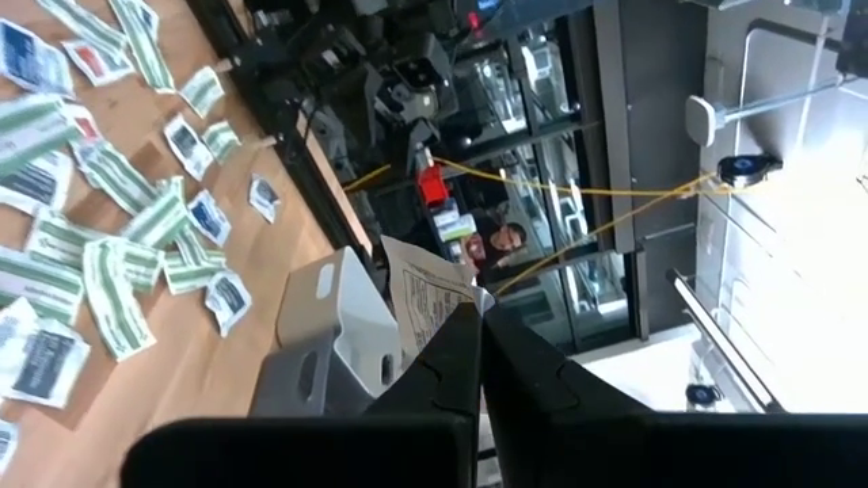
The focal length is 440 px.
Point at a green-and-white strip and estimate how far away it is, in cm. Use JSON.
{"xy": [118, 316], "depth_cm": 29.9}
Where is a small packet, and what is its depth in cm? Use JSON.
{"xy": [227, 296], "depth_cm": 41.7}
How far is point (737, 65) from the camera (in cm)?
295.2
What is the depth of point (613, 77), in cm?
325.7
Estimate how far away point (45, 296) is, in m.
0.26
